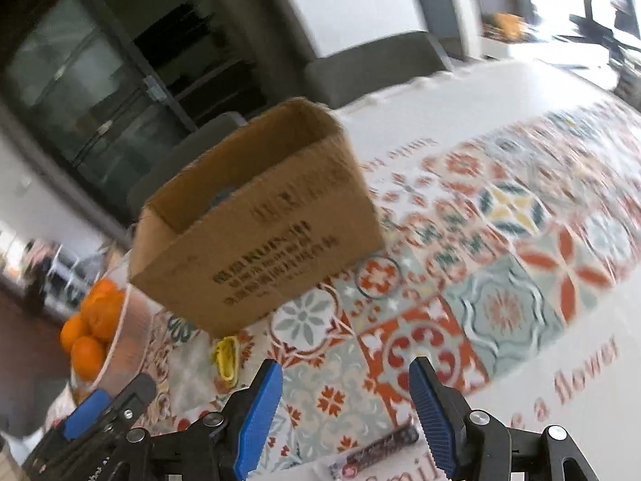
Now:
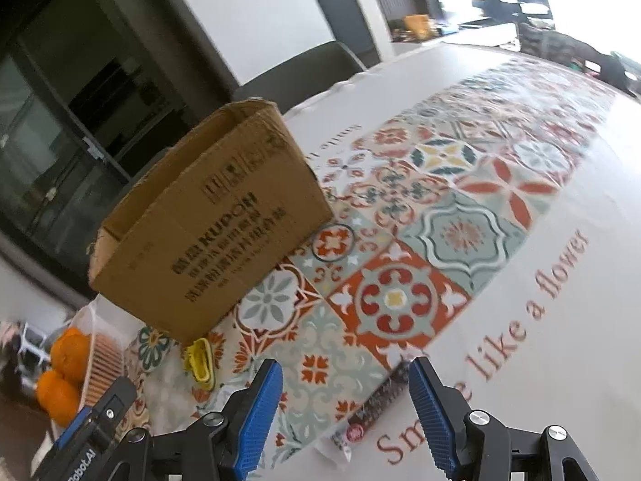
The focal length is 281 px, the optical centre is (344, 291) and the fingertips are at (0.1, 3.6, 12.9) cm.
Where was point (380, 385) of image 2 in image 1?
[383, 438]
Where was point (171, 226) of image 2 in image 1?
[217, 244]
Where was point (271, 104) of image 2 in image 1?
[340, 128]
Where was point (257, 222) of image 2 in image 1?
[306, 247]
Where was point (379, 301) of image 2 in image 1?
[405, 356]
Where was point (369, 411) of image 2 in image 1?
[366, 457]
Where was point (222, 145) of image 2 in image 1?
[280, 171]
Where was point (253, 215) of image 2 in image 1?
[303, 240]
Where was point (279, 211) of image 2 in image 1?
[330, 239]
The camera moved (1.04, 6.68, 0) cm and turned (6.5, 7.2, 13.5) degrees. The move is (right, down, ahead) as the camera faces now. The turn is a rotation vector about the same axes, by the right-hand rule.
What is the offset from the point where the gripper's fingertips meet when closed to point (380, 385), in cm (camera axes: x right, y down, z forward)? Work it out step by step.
In image 1: (383, 438)
Lens distortion: too large to triangulate
Depth ≈ 19.6 cm
Right of the camera ≈ 2.6 cm
Down from the camera ≈ 6.9 cm
Offset = (right, down, depth) - fingertips = (2.6, 6.9, 19.6) - (0.1, 3.6, 12.9) = (2.5, 3.3, 6.7) cm
Is that point where the fingertips would close? no
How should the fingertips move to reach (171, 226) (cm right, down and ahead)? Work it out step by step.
In image 1: (217, 244)
Lens distortion: too large to triangulate
Depth ≈ 20.0 cm
Right of the camera ≈ -14.5 cm
Down from the camera ≈ -5.5 cm
Offset = (right, down, depth) - fingertips = (-14.5, -5.5, 20.0) - (0.1, 3.6, 12.9) = (-14.6, -9.1, 7.1) cm
Is that point where the fingertips would close? no
